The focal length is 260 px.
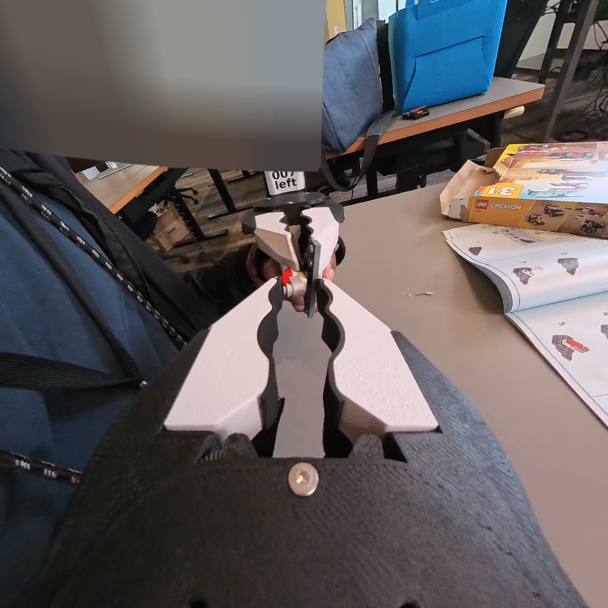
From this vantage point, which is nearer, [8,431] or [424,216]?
[8,431]

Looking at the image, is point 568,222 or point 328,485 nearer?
point 328,485

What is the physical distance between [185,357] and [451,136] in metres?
1.161

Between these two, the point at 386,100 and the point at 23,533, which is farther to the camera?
the point at 386,100

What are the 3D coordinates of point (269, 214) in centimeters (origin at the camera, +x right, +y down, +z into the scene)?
(-3.0, -7.9, 22.6)

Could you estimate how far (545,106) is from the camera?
94.02 inches

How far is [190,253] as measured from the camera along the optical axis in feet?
7.768

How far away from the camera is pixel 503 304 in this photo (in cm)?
30.2

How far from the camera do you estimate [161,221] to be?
236.1cm

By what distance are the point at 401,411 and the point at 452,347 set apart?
10.04 inches

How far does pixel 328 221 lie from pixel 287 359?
0.194 m

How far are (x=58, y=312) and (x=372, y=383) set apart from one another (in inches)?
7.43

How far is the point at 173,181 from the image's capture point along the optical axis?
1668 mm

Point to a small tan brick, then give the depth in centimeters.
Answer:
(295, 285), 14.5 centimeters

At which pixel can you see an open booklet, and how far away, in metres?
(542,286), 0.270 metres

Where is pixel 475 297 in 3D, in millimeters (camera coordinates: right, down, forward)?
(215, -9, 319)

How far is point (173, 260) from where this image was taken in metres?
2.365

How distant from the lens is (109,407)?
16.8 centimetres

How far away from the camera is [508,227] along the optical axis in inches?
15.22
